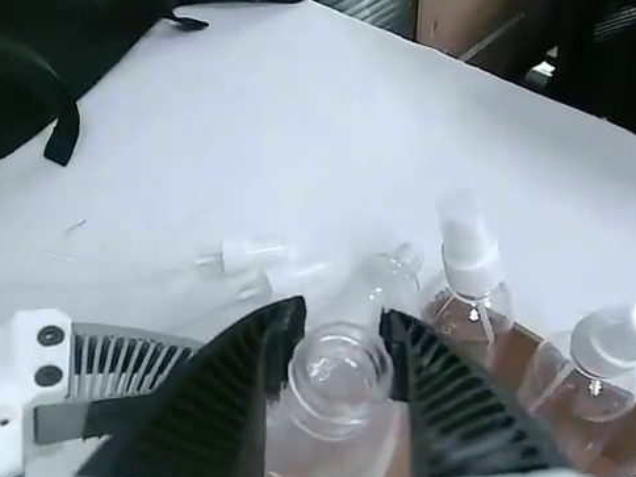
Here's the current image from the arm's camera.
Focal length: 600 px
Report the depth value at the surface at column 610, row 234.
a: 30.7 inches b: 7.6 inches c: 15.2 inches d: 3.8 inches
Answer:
c
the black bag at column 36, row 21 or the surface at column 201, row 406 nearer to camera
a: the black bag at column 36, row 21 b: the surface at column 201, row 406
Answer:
b
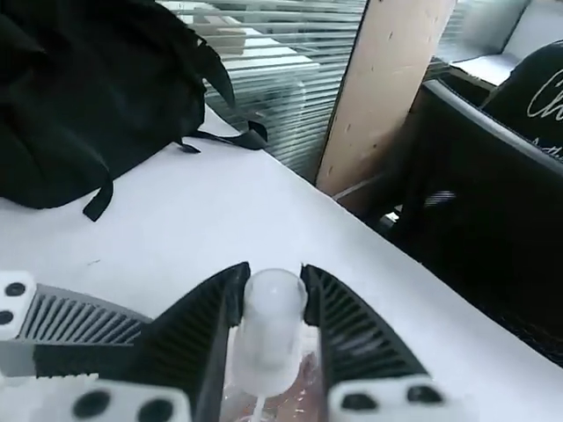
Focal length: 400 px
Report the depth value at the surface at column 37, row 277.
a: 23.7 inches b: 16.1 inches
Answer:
b
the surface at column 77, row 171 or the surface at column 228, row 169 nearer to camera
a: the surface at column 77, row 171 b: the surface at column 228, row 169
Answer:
a
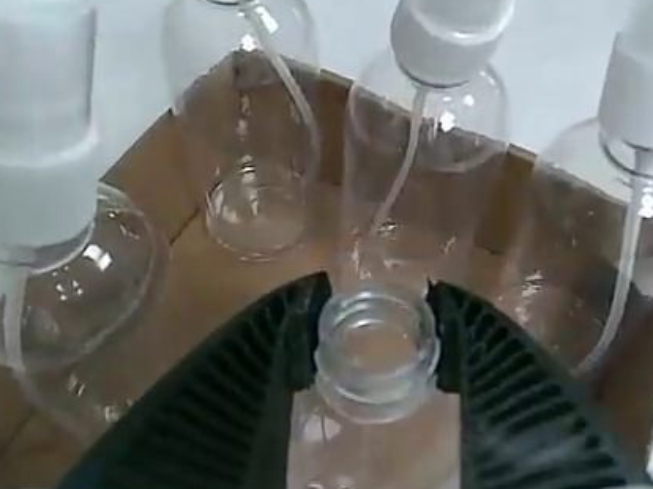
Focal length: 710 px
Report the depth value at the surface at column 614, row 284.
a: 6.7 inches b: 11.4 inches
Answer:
a
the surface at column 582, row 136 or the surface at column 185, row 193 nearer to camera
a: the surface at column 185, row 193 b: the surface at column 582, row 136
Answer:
b
